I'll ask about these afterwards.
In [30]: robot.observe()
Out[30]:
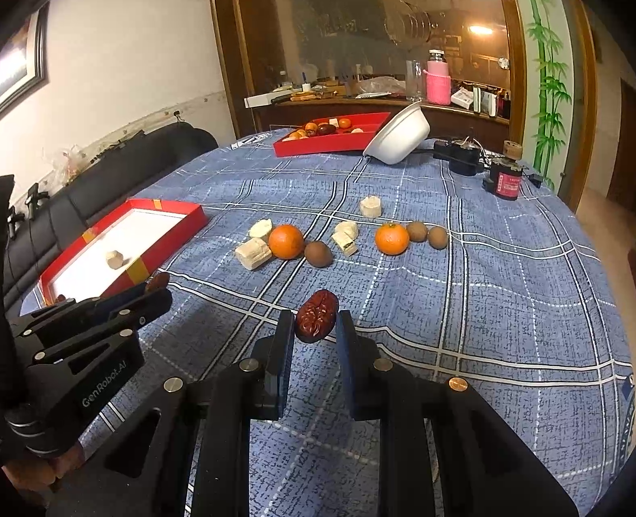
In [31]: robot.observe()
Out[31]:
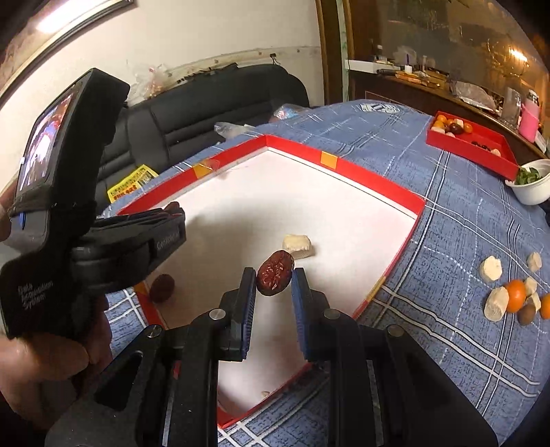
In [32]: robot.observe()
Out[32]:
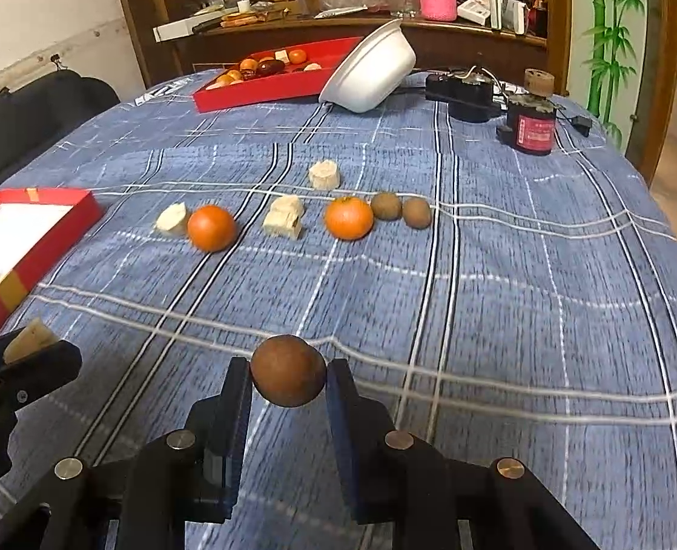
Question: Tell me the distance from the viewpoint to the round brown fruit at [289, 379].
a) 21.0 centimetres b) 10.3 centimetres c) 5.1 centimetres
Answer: b) 10.3 centimetres

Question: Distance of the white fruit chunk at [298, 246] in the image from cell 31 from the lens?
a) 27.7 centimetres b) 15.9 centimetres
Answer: b) 15.9 centimetres

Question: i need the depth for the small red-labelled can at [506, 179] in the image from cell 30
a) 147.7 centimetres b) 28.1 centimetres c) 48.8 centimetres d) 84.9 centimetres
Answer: b) 28.1 centimetres

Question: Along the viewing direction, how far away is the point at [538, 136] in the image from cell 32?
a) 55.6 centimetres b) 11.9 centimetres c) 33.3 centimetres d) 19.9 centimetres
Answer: c) 33.3 centimetres

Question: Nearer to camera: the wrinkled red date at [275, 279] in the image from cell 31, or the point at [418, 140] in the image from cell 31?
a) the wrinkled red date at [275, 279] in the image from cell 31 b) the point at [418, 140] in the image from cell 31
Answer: a) the wrinkled red date at [275, 279] in the image from cell 31

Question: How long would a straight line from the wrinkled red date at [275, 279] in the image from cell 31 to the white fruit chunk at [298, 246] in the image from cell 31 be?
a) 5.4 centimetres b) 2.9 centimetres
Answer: a) 5.4 centimetres

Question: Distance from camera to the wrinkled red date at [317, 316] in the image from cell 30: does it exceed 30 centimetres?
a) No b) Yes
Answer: a) No

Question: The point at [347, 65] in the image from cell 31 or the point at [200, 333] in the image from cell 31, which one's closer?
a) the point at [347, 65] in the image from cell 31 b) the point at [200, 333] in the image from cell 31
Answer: b) the point at [200, 333] in the image from cell 31

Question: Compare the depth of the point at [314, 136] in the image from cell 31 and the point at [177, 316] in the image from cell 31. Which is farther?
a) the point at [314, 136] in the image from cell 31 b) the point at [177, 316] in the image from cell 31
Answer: a) the point at [314, 136] in the image from cell 31

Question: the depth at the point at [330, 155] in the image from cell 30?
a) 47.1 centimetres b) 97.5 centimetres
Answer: a) 47.1 centimetres

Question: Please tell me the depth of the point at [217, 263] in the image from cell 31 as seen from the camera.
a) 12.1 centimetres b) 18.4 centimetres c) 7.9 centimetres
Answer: b) 18.4 centimetres

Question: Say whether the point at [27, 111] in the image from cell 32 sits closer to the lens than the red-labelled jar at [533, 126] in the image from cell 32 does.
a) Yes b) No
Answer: b) No

